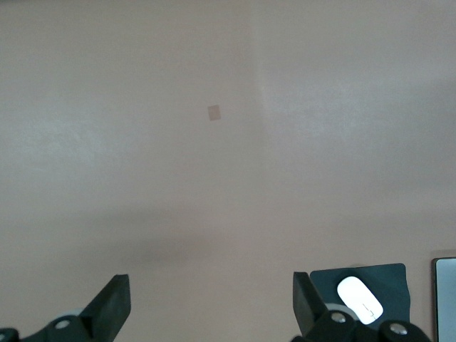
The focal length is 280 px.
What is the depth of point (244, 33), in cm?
55.9
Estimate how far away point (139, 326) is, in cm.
60.6
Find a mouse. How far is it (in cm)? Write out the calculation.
Position in the image: (360, 299)
Edge pixels: (342, 279), (376, 319)
Apparent span = √((376 - 342)² + (319 - 279)²) = 52 px
Physical span ≈ 11.2 cm
Distance = focal length × physical span / apparent span = 280 × 11.2 / 52 = 60.3 cm
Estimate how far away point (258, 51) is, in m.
0.561
